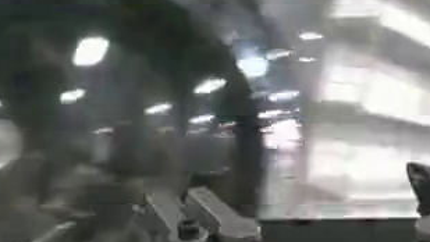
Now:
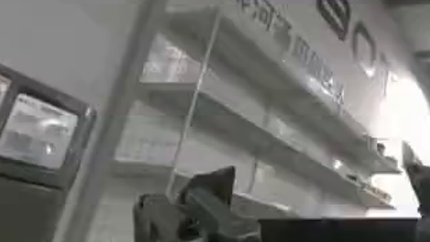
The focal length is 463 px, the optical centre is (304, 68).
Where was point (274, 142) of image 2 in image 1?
out of view
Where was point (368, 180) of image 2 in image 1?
out of view
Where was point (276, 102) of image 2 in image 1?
out of view
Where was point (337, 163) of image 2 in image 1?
out of view
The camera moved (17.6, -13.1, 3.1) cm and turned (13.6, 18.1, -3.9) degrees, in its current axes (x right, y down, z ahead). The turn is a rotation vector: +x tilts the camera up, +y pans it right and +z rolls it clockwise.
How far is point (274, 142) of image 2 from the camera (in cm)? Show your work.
In image 1: out of view, so can't triangulate
Estimated depth ≈ 236.3 cm
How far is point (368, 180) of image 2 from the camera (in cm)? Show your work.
In image 1: out of view, so can't triangulate
Estimated depth ≈ 416.6 cm
